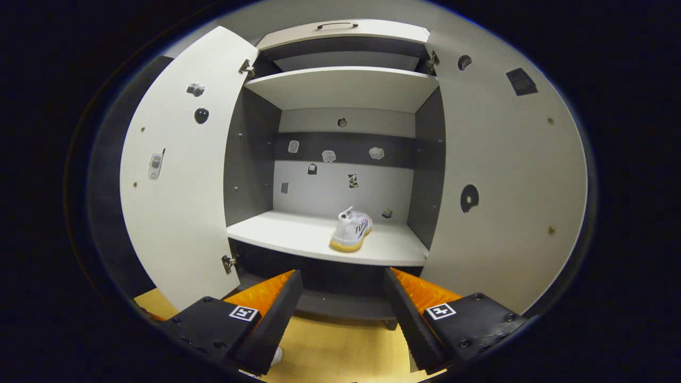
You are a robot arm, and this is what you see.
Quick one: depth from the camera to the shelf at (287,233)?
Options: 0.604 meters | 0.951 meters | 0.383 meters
0.383 meters
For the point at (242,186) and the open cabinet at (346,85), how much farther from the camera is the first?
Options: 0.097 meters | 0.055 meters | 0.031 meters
0.055 meters
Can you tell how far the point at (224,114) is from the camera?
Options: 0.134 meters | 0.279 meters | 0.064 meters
0.279 meters
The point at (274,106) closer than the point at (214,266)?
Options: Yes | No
No
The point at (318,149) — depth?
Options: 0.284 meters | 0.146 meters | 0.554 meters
0.554 meters
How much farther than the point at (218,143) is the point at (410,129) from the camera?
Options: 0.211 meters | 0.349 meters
0.211 meters
